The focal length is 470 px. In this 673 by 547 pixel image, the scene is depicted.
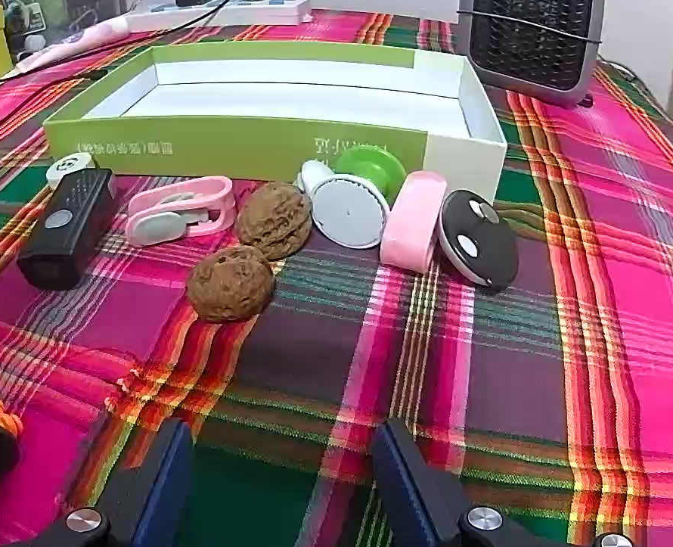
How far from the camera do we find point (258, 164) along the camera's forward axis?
0.223 meters

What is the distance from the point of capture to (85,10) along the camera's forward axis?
0.568m

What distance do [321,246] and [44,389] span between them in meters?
0.121

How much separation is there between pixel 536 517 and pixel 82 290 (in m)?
0.184

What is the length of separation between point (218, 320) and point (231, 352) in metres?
0.012

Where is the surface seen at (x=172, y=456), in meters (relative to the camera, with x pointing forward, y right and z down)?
(0.094, -0.037, 0.041)

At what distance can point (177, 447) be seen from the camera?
98 millimetres

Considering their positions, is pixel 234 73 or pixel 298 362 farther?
pixel 234 73

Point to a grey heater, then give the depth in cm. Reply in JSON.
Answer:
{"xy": [531, 18], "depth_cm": 30.1}

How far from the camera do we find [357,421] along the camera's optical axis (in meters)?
0.133

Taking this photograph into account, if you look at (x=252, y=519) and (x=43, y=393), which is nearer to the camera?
(x=252, y=519)

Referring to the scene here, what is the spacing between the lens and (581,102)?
1.173ft

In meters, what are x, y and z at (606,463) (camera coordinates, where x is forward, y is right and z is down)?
(0.123, 0.089, 0.058)

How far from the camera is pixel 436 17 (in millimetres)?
618

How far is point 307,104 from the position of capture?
11.92 inches

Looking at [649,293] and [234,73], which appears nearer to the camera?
[649,293]

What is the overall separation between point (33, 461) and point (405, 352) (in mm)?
128

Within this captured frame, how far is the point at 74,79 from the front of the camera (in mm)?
378
